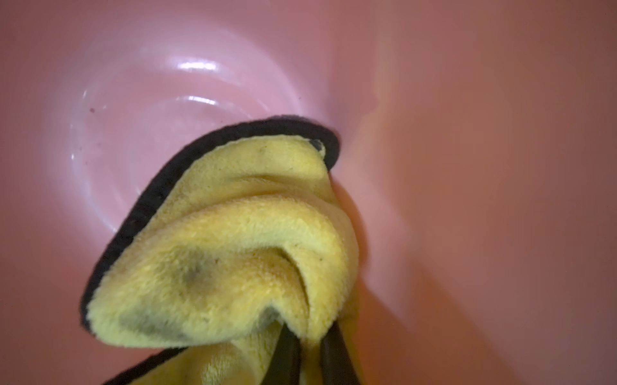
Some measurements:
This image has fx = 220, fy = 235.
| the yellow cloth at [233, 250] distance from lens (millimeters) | 86 |
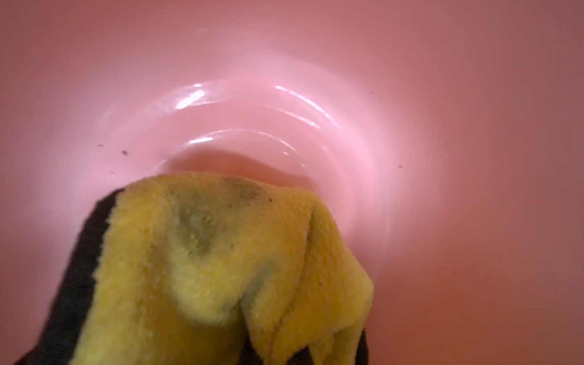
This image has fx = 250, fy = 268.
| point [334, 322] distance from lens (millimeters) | 95 |
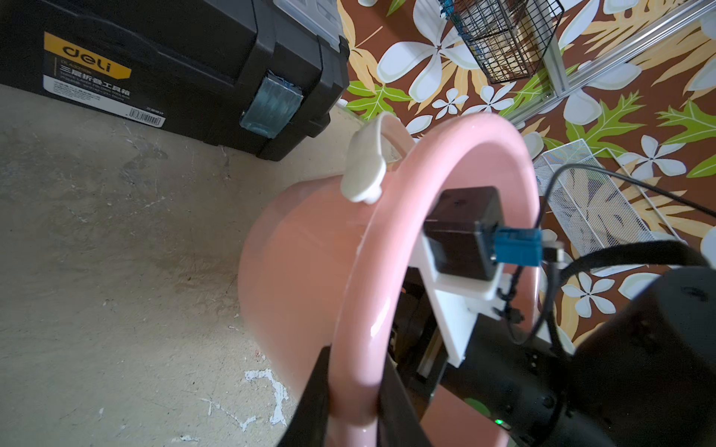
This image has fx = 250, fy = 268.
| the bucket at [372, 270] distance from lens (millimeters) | 68 |
